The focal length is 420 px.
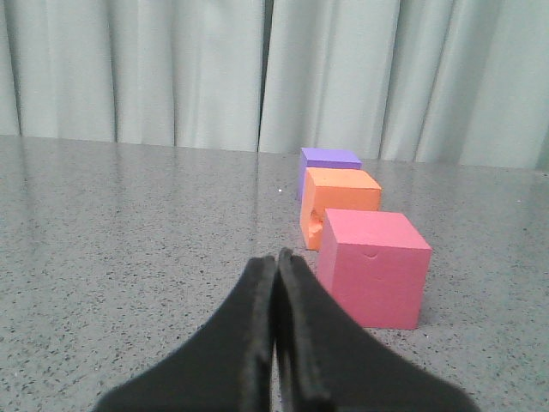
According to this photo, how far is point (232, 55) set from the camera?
0.677 meters

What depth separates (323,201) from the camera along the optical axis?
365mm

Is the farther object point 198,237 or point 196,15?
point 196,15

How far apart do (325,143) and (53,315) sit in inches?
21.23

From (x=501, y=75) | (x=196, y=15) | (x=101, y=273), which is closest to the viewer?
(x=101, y=273)

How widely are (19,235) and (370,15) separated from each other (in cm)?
56.5

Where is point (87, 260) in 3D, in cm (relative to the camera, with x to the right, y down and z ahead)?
(-14.9, 5.8, 33.5)

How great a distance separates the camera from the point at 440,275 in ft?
1.160

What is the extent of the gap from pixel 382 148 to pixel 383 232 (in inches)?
19.43

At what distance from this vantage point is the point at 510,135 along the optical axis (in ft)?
2.433

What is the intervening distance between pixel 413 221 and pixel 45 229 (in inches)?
14.57

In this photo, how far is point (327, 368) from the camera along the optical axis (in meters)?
0.066

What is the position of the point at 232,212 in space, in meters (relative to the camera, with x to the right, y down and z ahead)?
(-0.046, 0.027, 0.453)

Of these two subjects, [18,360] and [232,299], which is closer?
[232,299]

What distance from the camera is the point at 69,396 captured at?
208 mm

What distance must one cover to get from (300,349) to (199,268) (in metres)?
0.271

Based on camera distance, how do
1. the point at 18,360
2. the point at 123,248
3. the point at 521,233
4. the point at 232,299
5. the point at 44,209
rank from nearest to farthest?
the point at 232,299, the point at 18,360, the point at 123,248, the point at 44,209, the point at 521,233

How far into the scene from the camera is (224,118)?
0.710 metres

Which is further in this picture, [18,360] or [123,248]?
[123,248]

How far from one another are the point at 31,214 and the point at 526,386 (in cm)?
42.6

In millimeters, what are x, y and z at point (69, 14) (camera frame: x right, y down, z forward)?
(-313, -262, 644)

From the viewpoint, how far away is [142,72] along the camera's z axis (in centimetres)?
67.5

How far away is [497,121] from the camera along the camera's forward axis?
0.735 m
